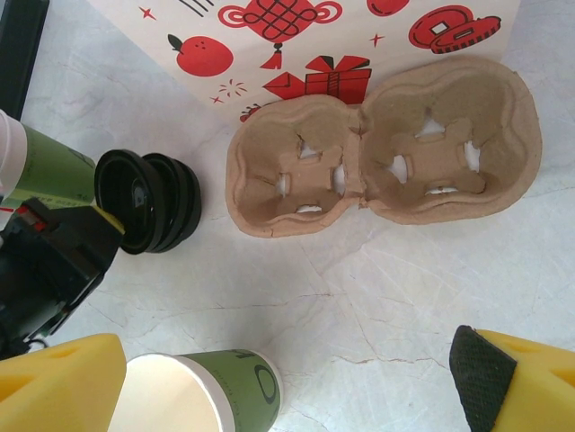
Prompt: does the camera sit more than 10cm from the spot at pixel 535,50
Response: Yep.

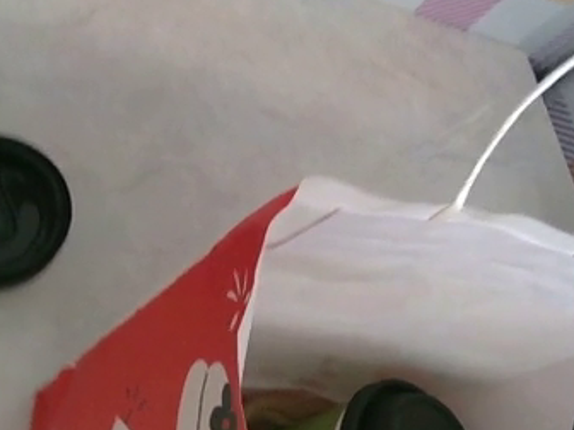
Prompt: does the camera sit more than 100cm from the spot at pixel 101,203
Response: Nope.

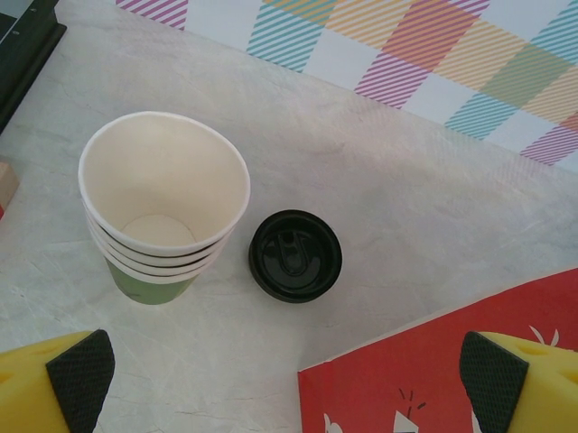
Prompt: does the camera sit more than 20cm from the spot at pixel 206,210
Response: Yep.

